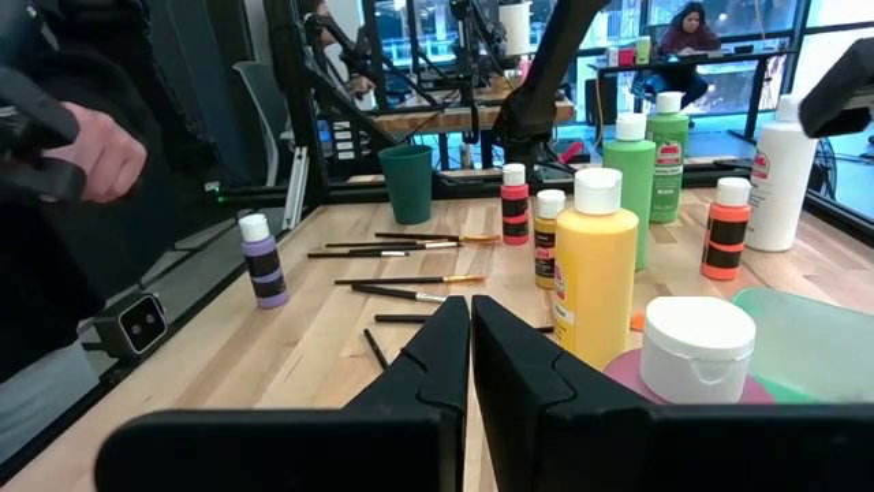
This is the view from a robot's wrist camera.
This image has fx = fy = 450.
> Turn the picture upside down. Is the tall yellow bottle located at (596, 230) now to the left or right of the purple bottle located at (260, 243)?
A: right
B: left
B
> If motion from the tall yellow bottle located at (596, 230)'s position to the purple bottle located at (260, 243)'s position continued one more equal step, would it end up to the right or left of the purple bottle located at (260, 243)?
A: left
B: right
A
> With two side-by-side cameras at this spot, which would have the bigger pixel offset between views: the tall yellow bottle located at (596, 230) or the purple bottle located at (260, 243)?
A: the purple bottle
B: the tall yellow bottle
B
